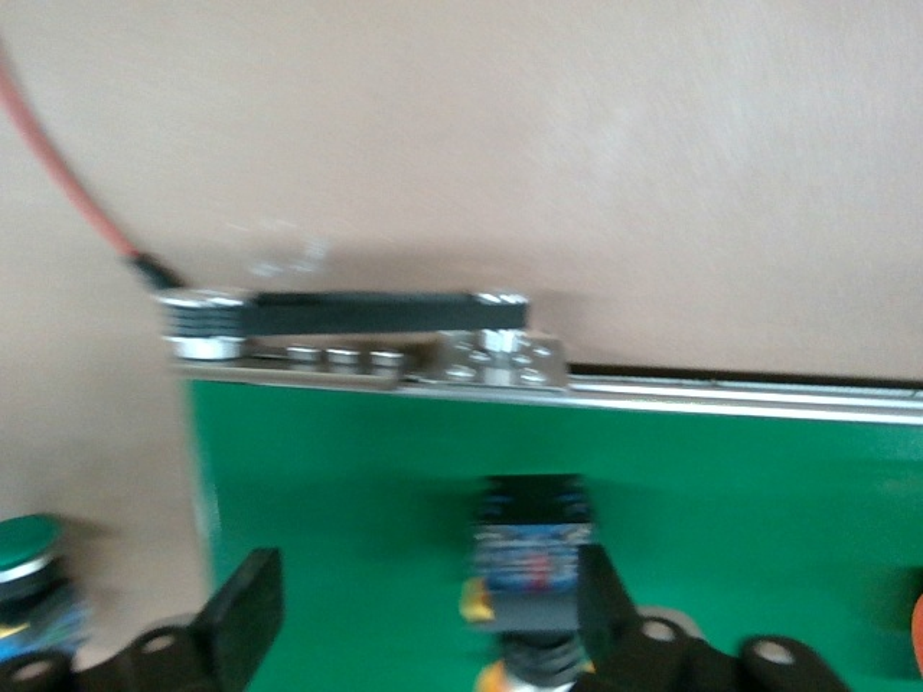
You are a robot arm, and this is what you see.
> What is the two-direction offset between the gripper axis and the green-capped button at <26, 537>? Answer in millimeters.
Left by 211 mm; down by 41 mm
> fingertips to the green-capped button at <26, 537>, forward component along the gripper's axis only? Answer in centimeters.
11.1 cm
